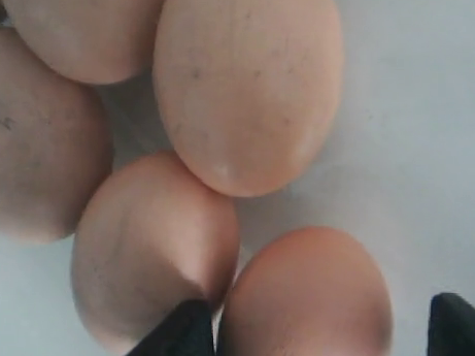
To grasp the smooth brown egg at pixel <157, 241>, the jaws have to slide left.
